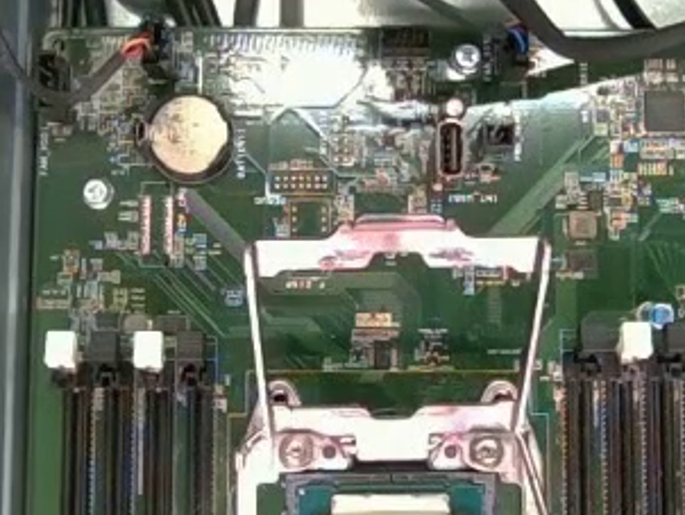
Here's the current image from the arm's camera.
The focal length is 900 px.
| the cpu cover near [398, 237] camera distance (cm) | 17.6 |
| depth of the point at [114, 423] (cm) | 22.0 |
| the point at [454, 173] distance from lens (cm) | 21.9 |
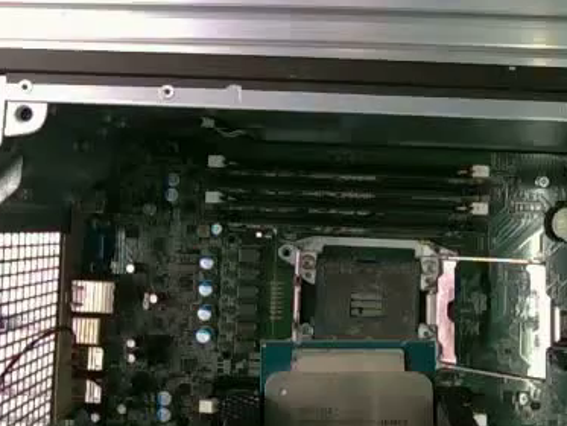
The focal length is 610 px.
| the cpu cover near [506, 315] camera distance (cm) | 34.2 |
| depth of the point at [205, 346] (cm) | 35.2 |
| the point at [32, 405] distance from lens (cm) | 30.1 |
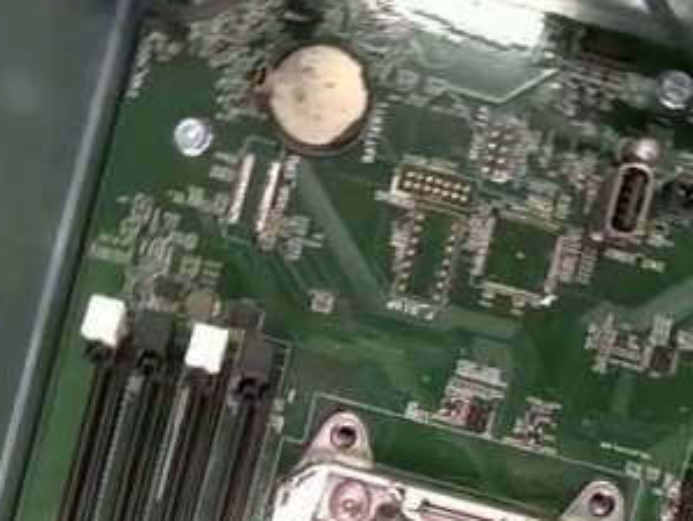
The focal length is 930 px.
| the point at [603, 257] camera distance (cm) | 19.1 |
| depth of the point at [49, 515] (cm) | 19.4 |
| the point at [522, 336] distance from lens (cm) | 19.1 |
